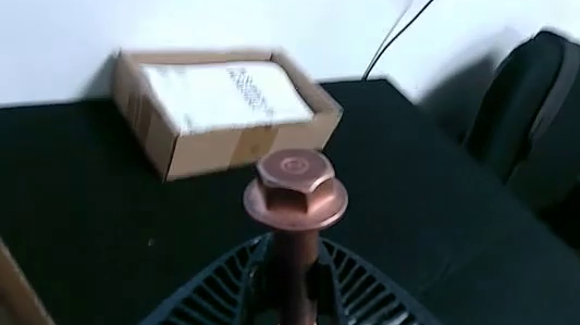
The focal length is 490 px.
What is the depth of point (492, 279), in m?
0.48
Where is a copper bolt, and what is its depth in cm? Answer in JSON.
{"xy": [296, 197], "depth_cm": 10.2}
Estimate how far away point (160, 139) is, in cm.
38.4
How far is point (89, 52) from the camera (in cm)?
40.0
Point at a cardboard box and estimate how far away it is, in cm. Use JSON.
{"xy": [177, 154], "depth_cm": 38.4}
